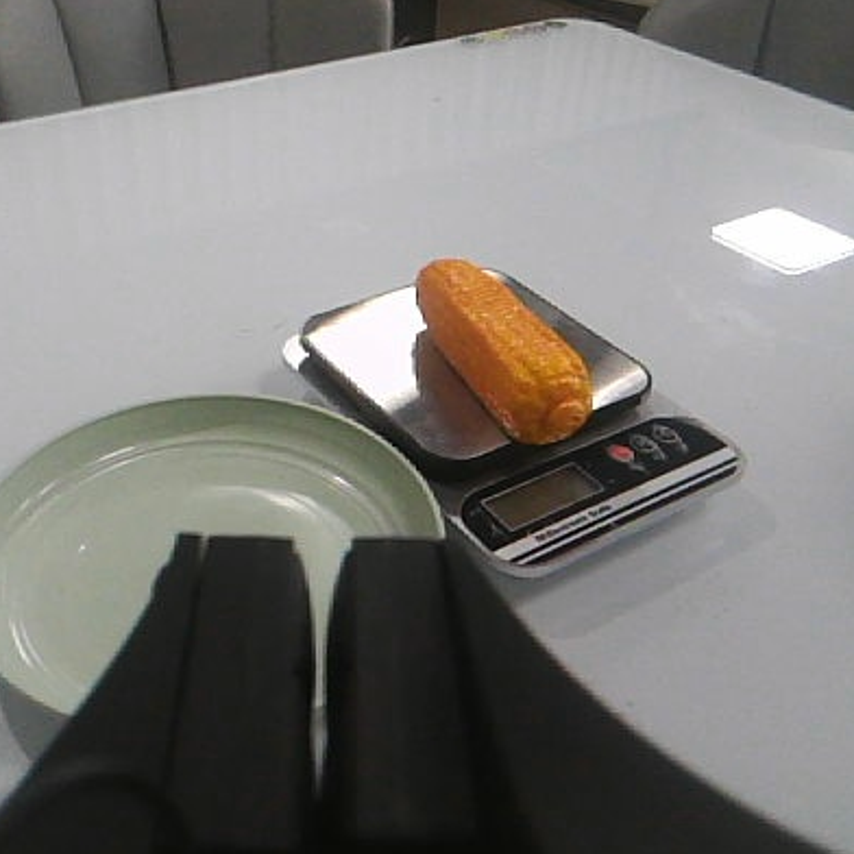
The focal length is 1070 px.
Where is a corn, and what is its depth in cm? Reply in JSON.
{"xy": [508, 356], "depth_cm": 47.1}
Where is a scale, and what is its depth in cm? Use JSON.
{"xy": [532, 506], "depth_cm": 46.7}
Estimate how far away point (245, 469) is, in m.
0.511
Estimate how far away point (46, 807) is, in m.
0.070
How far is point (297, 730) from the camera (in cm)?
8.2
